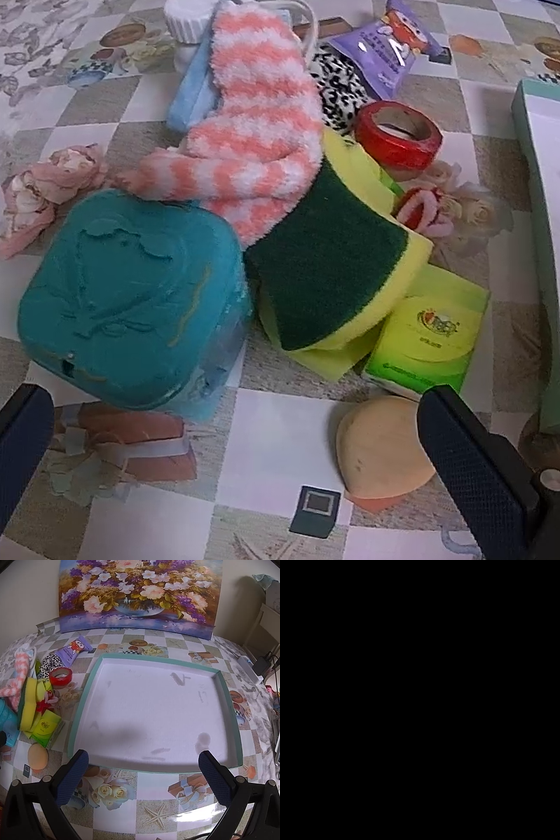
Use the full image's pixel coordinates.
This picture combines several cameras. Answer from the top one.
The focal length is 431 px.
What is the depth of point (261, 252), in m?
0.205
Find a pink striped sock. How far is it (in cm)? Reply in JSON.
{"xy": [262, 112], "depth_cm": 18.7}
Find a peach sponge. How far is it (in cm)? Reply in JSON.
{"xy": [382, 449], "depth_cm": 17.4}
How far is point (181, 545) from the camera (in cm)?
18.1
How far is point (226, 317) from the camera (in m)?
0.162
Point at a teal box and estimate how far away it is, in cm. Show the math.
Location: (129, 295)
Opposite edges: (99, 399), (182, 202)
Apparent size = √((182 - 99)² + (399 - 202)²) = 214 px
Real size ≈ 8.0 cm
Depth = focal length × real size / apparent size = 431 × 8.0 / 214 = 16.1 cm
